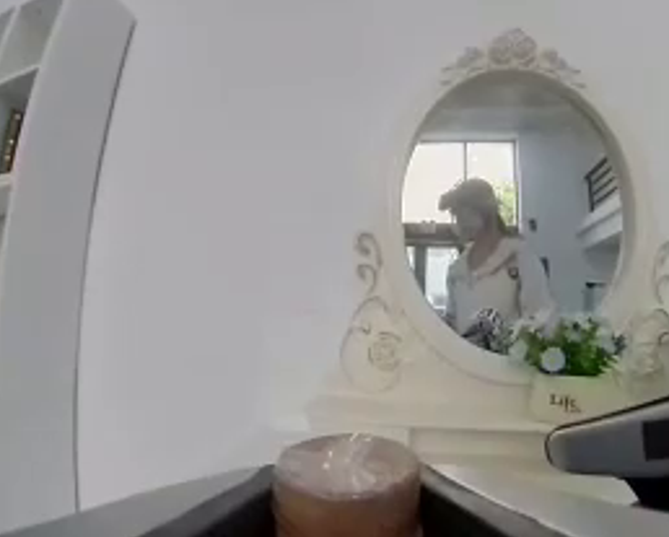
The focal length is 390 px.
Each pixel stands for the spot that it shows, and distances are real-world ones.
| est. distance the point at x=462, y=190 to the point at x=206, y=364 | 66.2 centimetres |
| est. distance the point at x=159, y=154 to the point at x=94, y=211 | 25.2 centimetres |
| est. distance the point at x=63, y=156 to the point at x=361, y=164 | 75.5 centimetres |
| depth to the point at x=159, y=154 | 94.7 centimetres |
